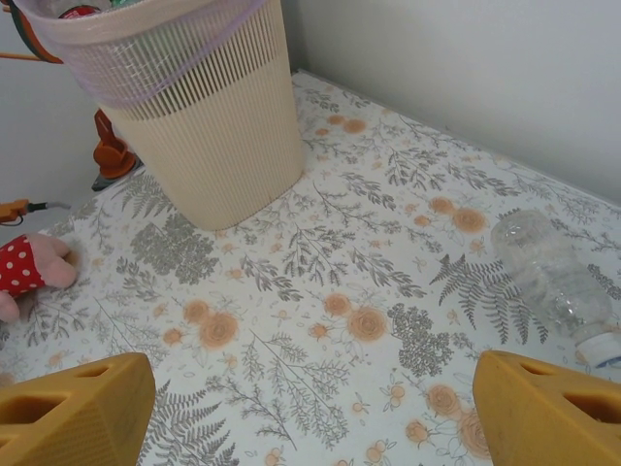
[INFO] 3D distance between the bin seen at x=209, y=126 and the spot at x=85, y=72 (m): 0.124
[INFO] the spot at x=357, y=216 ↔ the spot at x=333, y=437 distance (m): 0.276
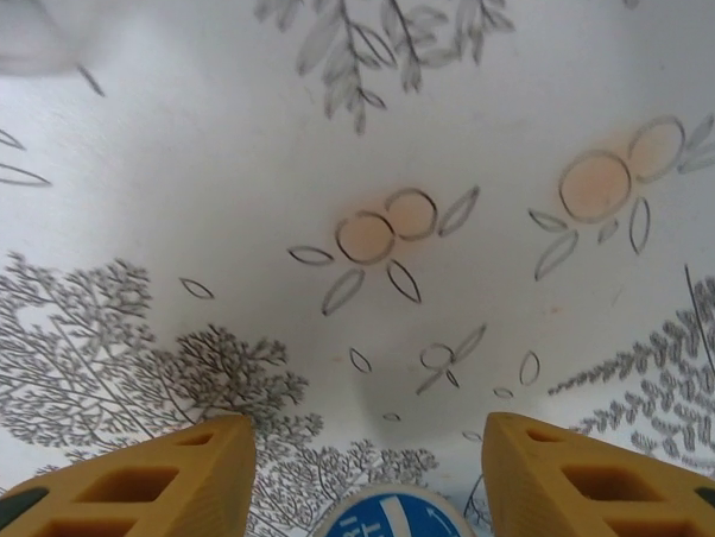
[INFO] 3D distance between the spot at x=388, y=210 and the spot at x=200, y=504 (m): 0.051
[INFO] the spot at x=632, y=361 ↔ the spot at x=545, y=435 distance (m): 0.033
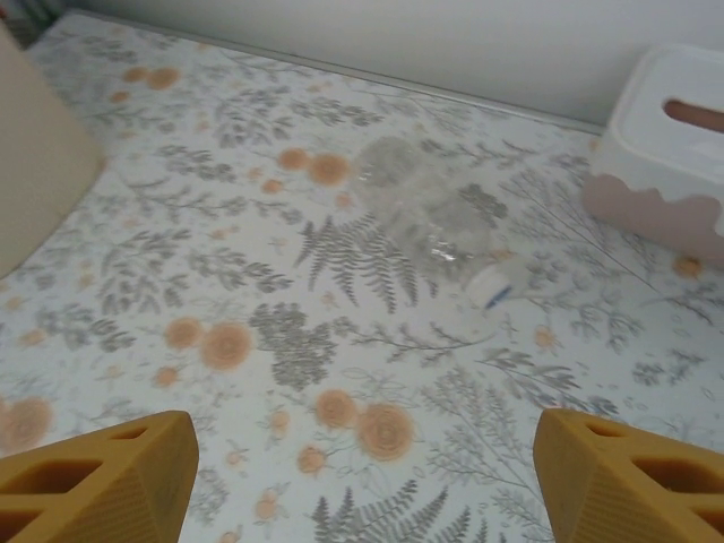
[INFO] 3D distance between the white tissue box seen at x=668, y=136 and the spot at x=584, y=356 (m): 0.168
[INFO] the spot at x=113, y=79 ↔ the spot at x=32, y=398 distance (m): 0.388
